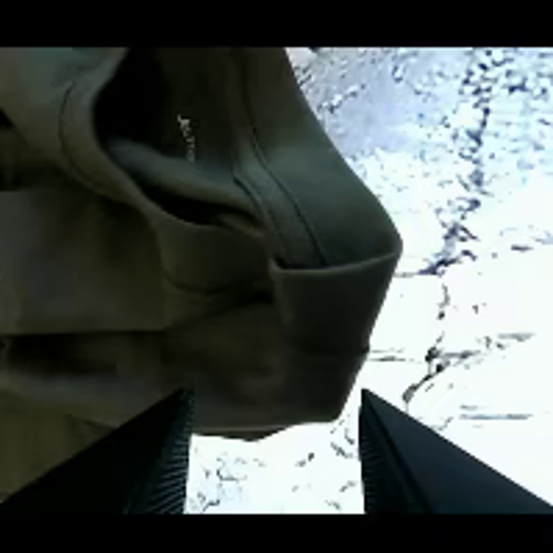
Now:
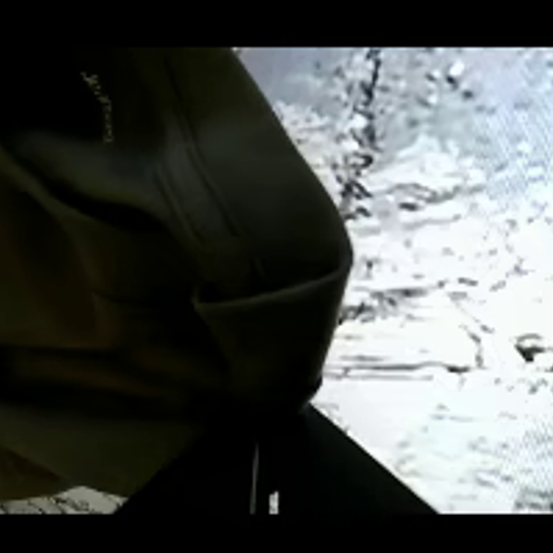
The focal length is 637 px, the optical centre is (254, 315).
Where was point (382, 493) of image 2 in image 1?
on the gripper
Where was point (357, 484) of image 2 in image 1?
on the gripper
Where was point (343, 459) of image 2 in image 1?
on the gripper
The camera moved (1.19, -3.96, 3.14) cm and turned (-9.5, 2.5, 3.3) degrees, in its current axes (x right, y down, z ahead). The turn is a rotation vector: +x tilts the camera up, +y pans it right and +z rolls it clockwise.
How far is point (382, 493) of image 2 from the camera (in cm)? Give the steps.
Same point in image 1: it moves with the camera, so can't triangulate
Depth ≈ 10.8 cm
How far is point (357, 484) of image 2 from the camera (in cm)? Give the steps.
Same point in image 1: it moves with the camera, so can't triangulate
Depth ≈ 11.1 cm
